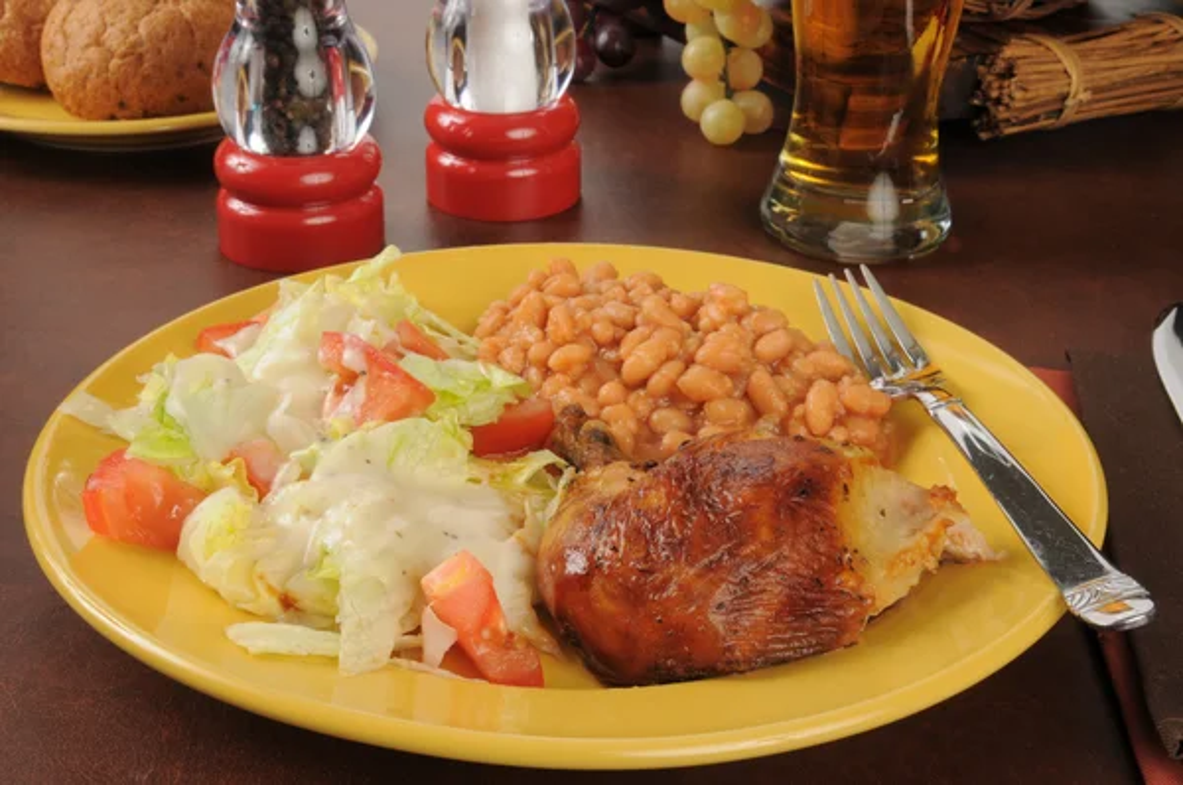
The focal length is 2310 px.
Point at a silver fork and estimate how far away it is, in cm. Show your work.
Position in the image: (984, 458)
Edges: (831, 277), (1130, 628)
Apparent size = √((1130 − 831)² + (628 − 277)²) = 461 px
Actual size ≈ 12.6 cm
Distance from the camera = focal length × actual size ÷ apparent size = 2310 × 12.6 ÷ 461 = 63.1 cm
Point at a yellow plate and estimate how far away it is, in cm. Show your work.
Position in the image: (584, 711)
Edges: (56, 576), (1097, 537)
Apparent size = √((1097 − 56)² + (576 − 537)²) = 1042 px
Actual size ≈ 26.3 cm
Distance from the camera = focal length × actual size ÷ apparent size = 2310 × 26.3 ÷ 1042 = 58.3 cm
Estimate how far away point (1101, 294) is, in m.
0.913
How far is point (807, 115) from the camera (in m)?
0.904
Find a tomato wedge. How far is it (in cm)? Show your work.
Position in the image: (480, 622)
Edges: (440, 565), (525, 685)
Apparent size = √((525 − 440)² + (685 − 565)²) = 147 px
Actual size ≈ 3.8 cm
Distance from the camera = focal length × actual size ÷ apparent size = 2310 × 3.8 ÷ 147 = 59.7 cm
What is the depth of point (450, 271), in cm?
82.0
